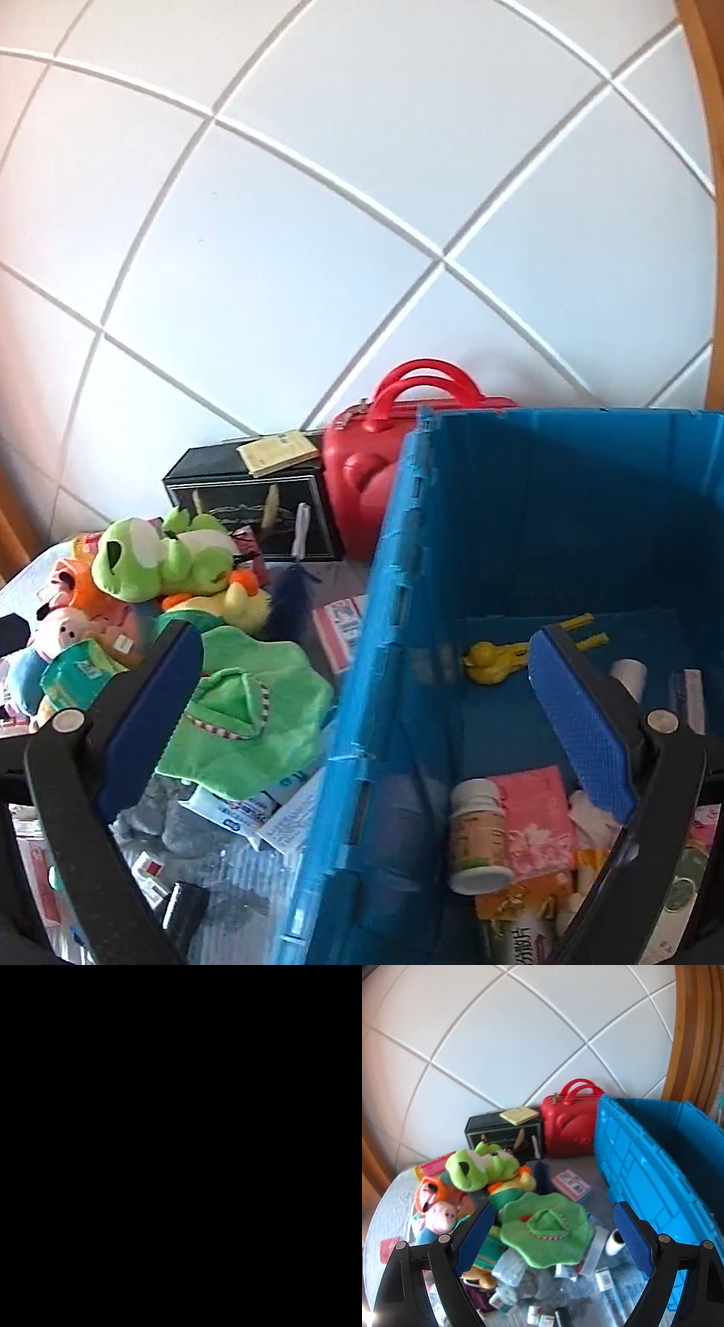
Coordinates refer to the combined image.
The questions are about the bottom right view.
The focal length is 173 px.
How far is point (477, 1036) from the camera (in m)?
0.439
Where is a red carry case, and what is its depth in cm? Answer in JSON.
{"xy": [569, 1129], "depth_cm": 58.8}
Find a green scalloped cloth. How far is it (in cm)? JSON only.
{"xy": [547, 1232], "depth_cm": 35.6}
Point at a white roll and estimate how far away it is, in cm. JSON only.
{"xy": [614, 1243], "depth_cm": 35.2}
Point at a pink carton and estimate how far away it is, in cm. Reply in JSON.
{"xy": [572, 1184], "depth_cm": 53.7}
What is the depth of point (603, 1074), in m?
0.655
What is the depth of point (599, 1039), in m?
0.549
